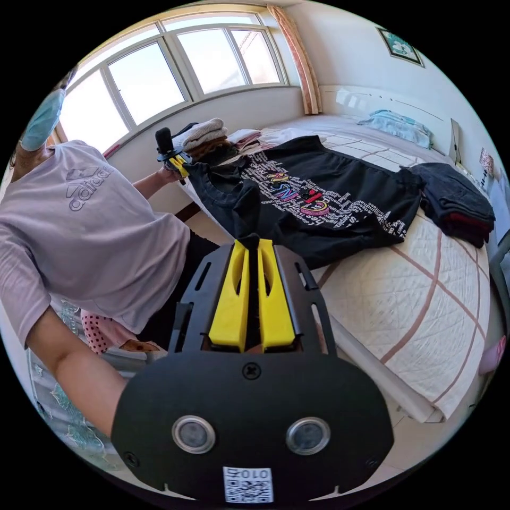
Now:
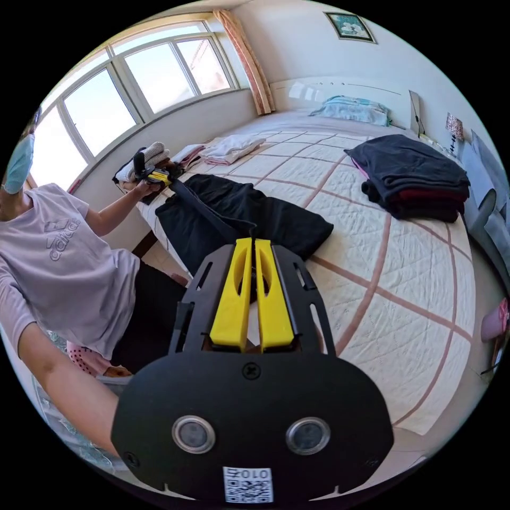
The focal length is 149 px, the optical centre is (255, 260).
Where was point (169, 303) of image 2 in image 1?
hidden
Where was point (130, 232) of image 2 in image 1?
[167, 207]
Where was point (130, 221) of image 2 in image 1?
[169, 196]
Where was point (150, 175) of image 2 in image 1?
moved
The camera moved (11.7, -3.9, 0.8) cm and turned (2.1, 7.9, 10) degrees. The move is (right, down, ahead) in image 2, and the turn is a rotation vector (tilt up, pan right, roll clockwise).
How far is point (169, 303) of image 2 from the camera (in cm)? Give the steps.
In image 1: hidden, so can't triangulate
Estimated depth ~ 37.4 cm
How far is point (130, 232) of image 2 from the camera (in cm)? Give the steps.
In image 1: (167, 207)
Lens distortion: too large to triangulate
Estimated depth ~ 129.4 cm
